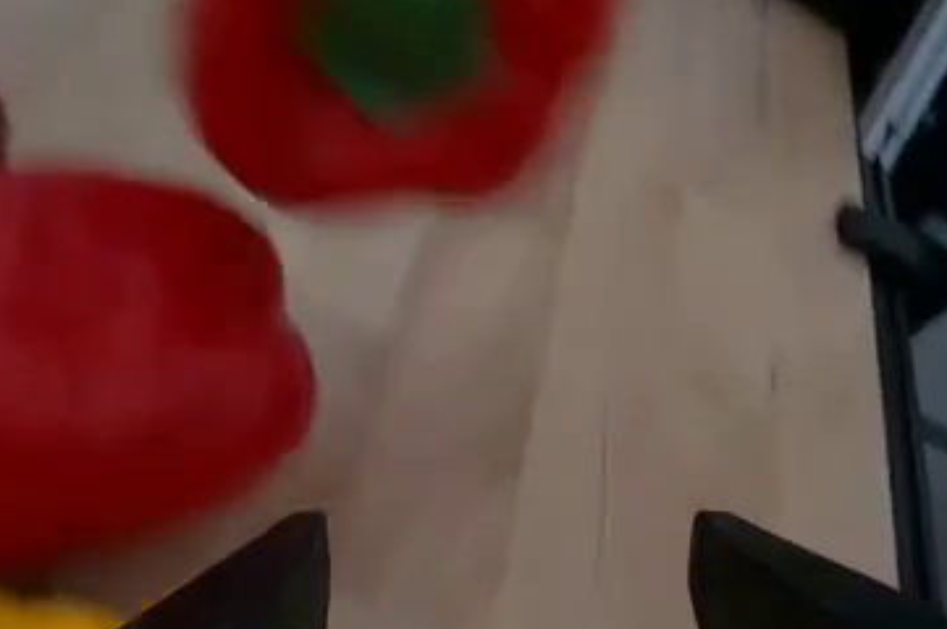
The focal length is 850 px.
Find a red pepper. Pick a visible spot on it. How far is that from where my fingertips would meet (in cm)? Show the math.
Where the fingertips would meet: at (520, 558), depth: about 11.0 cm
Red pepper: at (95, 373), depth: about 14.1 cm
Ahead = object depth - fingertip depth = 14.1 - 11.0 = 3.1 cm
Right of the fingertips: about -6.8 cm
Down from the fingertips: about -2.5 cm
Distance = sqrt(ahead^2 + right^2 + down^2) = sqrt(3.1^2 + (-6.8)^2 + (-2.5)^2) = 7.9 cm
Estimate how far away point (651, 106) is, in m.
0.38
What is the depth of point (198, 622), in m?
0.07
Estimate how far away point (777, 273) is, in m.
0.35
